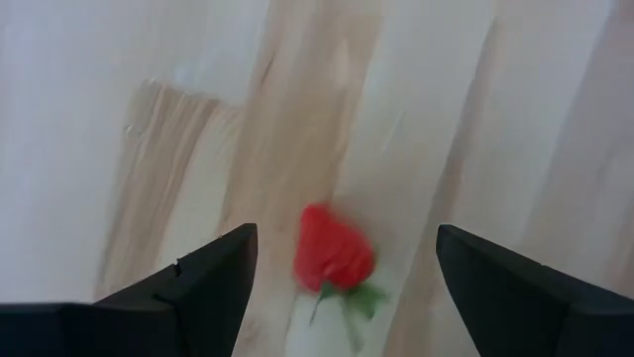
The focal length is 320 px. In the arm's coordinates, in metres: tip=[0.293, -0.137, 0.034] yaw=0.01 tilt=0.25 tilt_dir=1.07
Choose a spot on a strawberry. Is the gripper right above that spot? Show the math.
Strawberry: at (333, 264)
Where the gripper would land: (339, 223)
Gap right in the picture ≈ -0.003 m
Gap up in the picture ≈ -0.016 m
Picture right, in the arm's axes = (cos(yaw), sin(yaw)) = (cos(0.01), sin(0.01)) = (1.000, 0.010)
Picture up, in the arm's axes = (-sin(yaw), cos(yaw)) = (-0.010, 1.000)
Move = gap right × picture right + gap up × picture up = -0.003 × (1.000, 0.010) + (-0.016) × (-0.010, 1.000) = (-0.003, -0.016) m
Goal = tip + move = (0.293, -0.137) + (-0.003, -0.016) = (0.290, -0.153) m
Distance to move = √((-0.003)² + (-0.016)²) = 0.016 m
Lined up (within 0.02 m)? 0.016 < 0.02, so yes
